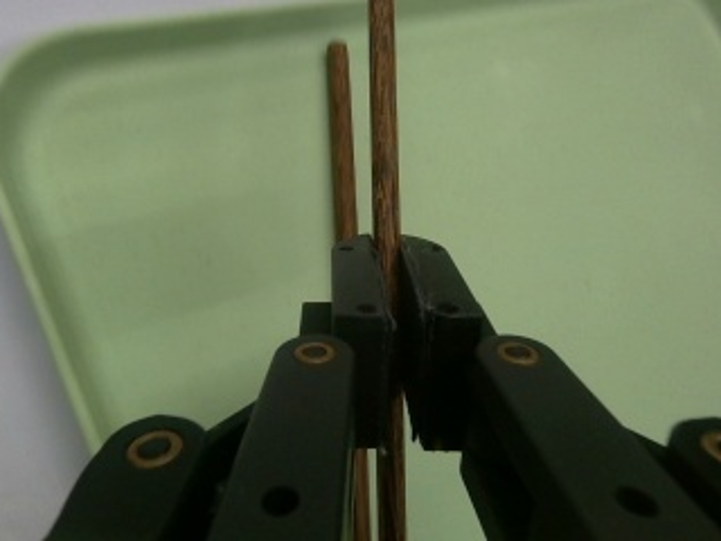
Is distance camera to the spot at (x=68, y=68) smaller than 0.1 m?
No
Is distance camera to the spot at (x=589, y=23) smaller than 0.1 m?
No
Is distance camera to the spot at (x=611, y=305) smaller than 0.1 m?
No
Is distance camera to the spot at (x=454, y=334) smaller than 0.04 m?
No
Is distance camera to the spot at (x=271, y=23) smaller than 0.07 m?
No
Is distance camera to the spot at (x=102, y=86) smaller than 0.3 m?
Yes
